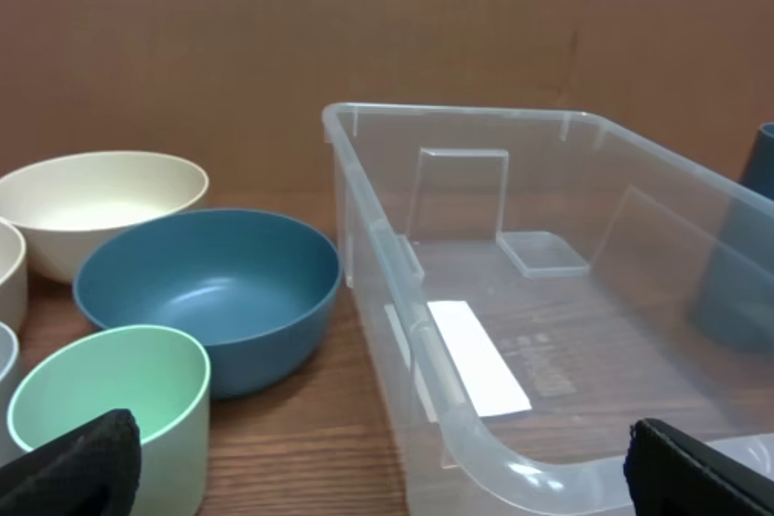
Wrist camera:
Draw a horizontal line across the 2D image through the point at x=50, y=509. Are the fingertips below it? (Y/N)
N
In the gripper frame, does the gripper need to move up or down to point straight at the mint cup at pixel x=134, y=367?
down
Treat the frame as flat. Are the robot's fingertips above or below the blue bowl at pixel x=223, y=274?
below
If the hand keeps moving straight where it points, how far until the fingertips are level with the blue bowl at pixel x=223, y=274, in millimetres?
295
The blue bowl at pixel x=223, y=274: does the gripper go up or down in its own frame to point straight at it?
down
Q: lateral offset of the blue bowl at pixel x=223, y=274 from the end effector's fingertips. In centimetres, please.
13.7 left
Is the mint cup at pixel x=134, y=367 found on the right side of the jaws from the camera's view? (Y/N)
N
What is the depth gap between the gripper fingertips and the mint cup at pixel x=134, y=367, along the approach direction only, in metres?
0.129
